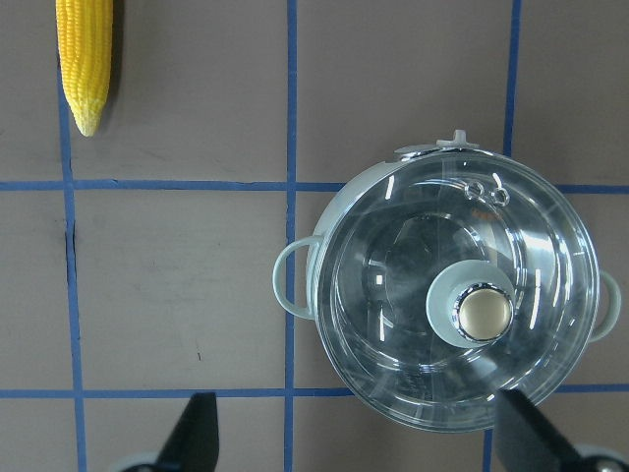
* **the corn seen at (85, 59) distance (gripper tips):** 431 millimetres.
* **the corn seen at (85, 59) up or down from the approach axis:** Up.
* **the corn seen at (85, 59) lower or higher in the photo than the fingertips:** Higher.
